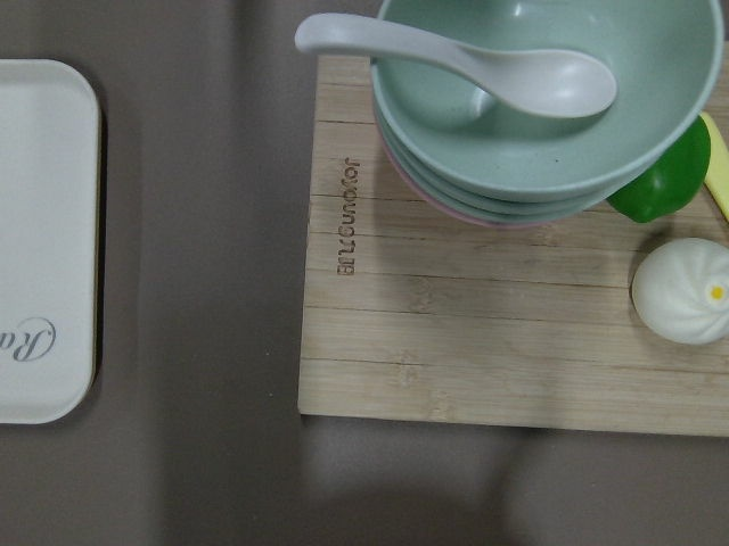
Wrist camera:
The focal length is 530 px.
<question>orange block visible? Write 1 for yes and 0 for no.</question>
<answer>0</answer>
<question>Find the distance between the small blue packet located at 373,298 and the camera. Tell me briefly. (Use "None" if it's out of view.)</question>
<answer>None</answer>
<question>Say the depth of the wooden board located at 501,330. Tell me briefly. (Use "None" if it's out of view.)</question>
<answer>Looks like 313 millimeters.</answer>
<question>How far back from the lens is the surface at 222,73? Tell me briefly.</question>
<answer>Approximately 334 millimeters.</answer>
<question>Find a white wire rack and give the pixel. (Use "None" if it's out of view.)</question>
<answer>None</answer>
